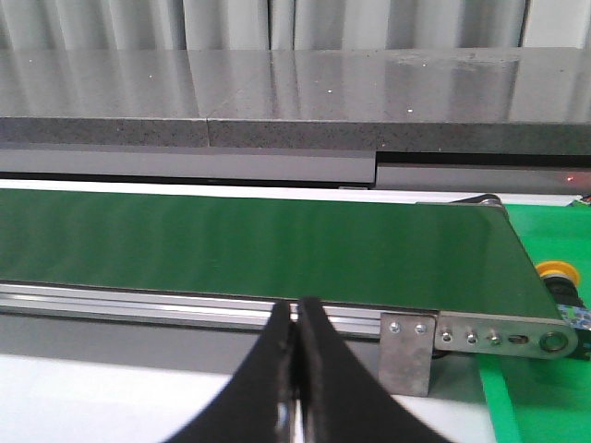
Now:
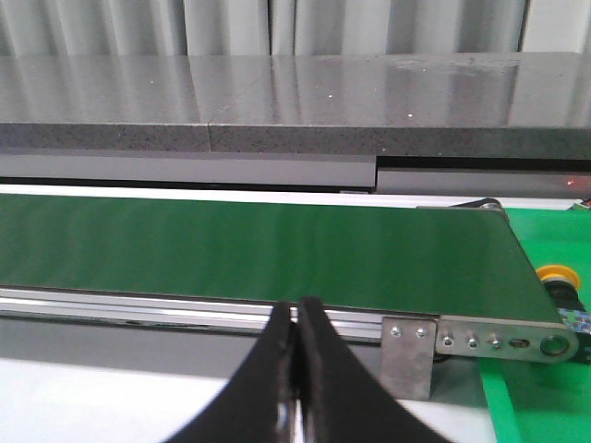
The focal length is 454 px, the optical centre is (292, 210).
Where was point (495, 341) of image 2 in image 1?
[494, 337]
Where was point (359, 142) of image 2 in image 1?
[359, 137]
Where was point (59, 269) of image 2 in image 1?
[57, 265]
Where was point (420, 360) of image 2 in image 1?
[419, 356]
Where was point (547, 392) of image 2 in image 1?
[546, 388]
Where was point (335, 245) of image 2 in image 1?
[334, 241]
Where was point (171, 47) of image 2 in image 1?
[170, 42]
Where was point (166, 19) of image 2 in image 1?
[165, 13]
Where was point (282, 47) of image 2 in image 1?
[281, 42]
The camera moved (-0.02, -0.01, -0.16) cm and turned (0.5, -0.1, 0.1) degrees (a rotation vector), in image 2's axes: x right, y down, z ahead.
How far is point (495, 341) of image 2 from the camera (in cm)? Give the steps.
Same point in image 1: (494, 337)
Lens distortion: small
With the camera's turn undone = (494, 337) rotated by (-0.5, 0.1, -0.1) degrees = (496, 341)
Disparity in x = 496 - 495 = 1 px, too small to triangulate
Estimated depth ≈ 27.9 cm
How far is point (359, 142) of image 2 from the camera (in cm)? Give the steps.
Same point in image 1: (359, 137)
Lens distortion: small
With the camera's turn undone = (359, 137) rotated by (-0.5, 0.1, -0.1) degrees = (360, 141)
Disparity in x = 360 - 359 = 1 px, too small to triangulate
Estimated depth ≈ 57.2 cm
